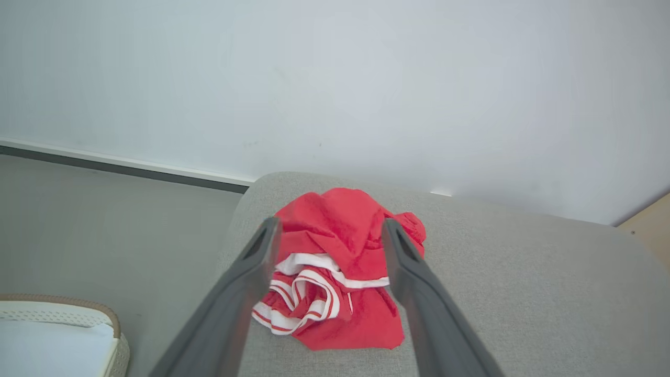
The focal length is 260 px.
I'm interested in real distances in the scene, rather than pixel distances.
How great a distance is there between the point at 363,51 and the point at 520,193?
56.4 cm

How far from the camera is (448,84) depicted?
1.622ft

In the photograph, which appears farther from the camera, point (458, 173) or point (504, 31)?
point (458, 173)

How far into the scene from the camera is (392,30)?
436 millimetres

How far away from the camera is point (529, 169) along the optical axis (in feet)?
2.04

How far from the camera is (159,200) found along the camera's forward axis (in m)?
0.69

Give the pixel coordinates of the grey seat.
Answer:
(523,292)

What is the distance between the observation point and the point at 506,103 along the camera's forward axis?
0.52 m

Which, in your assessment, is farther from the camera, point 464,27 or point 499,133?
point 499,133

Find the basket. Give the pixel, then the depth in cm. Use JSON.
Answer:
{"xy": [57, 310], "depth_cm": 45.1}

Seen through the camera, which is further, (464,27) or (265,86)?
(265,86)

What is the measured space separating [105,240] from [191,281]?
1.021 feet

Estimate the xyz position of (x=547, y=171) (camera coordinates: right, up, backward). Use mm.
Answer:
(539, 93, -626)

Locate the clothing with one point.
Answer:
(343, 233)

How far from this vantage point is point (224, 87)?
20.41 inches

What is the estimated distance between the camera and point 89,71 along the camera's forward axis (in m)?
0.50

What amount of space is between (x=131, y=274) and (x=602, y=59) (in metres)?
1.11

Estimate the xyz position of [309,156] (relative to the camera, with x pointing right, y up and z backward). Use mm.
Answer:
(-58, 127, -629)

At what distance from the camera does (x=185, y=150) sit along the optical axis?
63.1cm

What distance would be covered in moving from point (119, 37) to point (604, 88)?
95.0 cm
